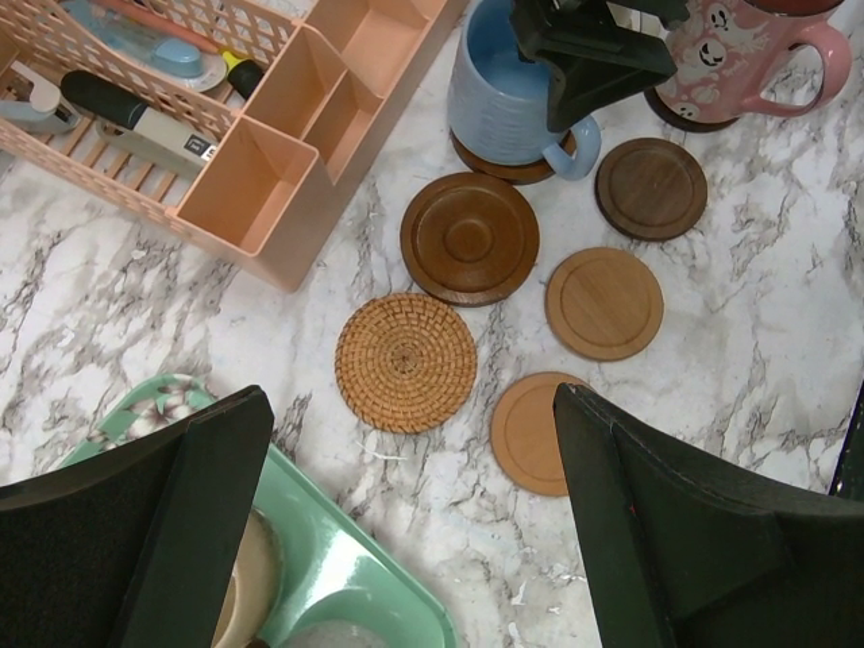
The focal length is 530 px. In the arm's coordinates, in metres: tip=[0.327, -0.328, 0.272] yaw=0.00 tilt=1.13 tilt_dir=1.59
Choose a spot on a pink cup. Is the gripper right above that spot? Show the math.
Pink cup: pixel (733, 43)
Where the gripper would land: (437, 442)
Error right in the image ≈ 0.201 m
Error up in the image ≈ 0.252 m
Image right, in the arm's axes = (cos(yaw), sin(yaw)) = (cos(0.00), sin(0.00)) = (1.000, 0.000)
Image up, in the arm's axes = (-sin(yaw), cos(yaw)) = (0.000, 1.000)
Move = error right · image right + error up · image up = 0.201 · (1.000, 0.000) + 0.252 · (0.000, 1.000) = (0.201, 0.252) m
Goal = tip + move = (0.327, -0.328) + (0.201, 0.252) = (0.528, -0.076) m
Distance to move = √(0.201² + 0.252²) = 0.322 m
Lined up (within 0.02 m)? 0.322 ≥ 0.02, so no
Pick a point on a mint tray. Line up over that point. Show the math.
Mint tray: pixel (340, 577)
Where the gripper would land: (437, 442)
Error right in the image ≈ -0.069 m
Error up in the image ≈ -0.092 m
Image right, in the arm's axes = (cos(yaw), sin(yaw)) = (cos(0.00), sin(0.00)) = (1.000, 0.000)
Image up, in the arm's axes = (-sin(yaw), cos(yaw)) = (0.000, 1.000)
Move = error right · image right + error up · image up = -0.069 · (1.000, 0.000) + (-0.092) · (0.000, 1.000) = (-0.069, -0.092) m
Goal = tip + move = (0.327, -0.328) + (-0.069, -0.092) = (0.258, -0.420) m
Distance to move = √((-0.069)² + (-0.092)²) = 0.115 m
Already lined up (within 0.02 m)? 0.115 ≥ 0.02, so no
